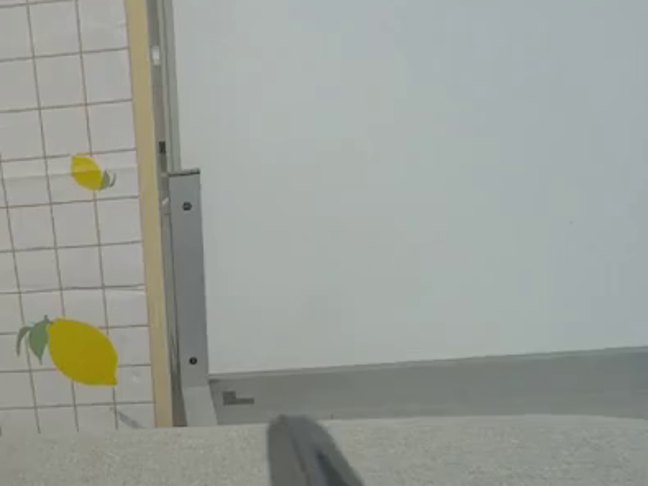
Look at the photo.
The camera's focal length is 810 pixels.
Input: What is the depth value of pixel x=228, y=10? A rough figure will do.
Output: 1043 mm.
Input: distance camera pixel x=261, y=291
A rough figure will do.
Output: 1153 mm.
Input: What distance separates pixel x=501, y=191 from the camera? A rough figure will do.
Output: 1176 mm.
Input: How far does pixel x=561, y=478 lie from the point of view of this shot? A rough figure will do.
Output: 416 mm.
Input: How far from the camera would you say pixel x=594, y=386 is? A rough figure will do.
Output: 1298 mm.
